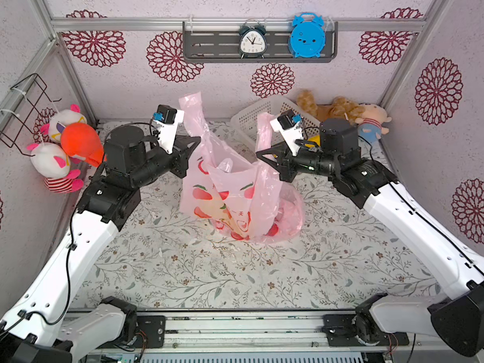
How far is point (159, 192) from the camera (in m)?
1.023
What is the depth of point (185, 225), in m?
0.948
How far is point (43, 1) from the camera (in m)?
0.884
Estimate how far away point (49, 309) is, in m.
0.398
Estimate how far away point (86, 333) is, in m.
0.517
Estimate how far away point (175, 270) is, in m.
0.855
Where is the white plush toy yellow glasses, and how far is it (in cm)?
(61, 119), 97.2 cm
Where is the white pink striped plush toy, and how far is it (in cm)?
(49, 160), 83.9 cm
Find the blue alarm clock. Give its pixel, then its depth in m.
(307, 35), 0.915 m
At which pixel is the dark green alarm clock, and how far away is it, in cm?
(252, 42), 91.8 cm
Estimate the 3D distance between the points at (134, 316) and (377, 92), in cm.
113.1
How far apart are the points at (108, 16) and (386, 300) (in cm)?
108.4
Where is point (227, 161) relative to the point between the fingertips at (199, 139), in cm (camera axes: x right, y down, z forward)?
6.2, 5.0, -3.1
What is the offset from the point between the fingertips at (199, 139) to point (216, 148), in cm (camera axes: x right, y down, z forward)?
3.7, 2.1, 7.4
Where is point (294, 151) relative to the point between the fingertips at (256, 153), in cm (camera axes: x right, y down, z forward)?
7.3, -0.5, -7.1
